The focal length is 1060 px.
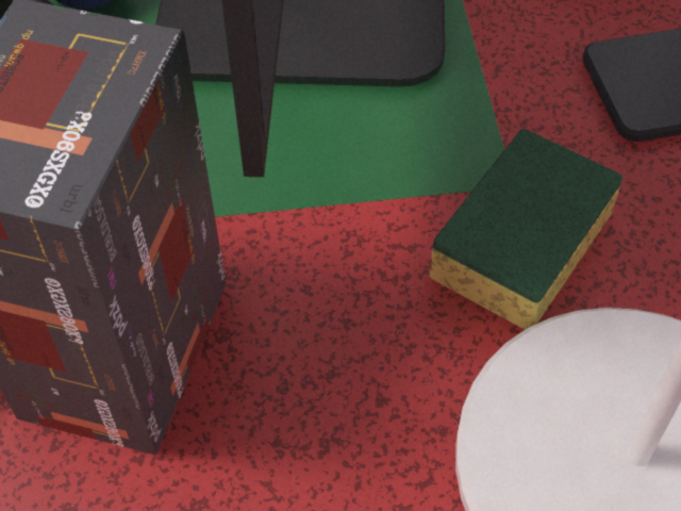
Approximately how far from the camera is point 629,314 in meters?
0.500

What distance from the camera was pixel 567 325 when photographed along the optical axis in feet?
1.630

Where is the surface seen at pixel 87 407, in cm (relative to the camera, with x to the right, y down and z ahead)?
(-10.7, 6.4, 45.1)

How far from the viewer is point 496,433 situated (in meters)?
0.465

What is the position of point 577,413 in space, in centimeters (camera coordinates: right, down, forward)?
(10.5, 7.0, 47.0)

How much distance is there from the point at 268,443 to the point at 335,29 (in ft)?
0.854

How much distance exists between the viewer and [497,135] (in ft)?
1.917

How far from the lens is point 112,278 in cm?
37.6

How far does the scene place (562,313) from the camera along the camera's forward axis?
0.517 m

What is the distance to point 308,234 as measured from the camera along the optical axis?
546 mm

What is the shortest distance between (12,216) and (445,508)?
22.6 cm

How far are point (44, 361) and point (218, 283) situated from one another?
11.0 centimetres

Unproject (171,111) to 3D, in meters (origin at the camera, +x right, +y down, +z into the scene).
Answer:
(-0.063, -0.054, 0.398)

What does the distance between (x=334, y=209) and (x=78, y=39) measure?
199mm

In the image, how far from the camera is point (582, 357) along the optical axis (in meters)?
0.487

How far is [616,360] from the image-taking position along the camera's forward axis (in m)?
0.486
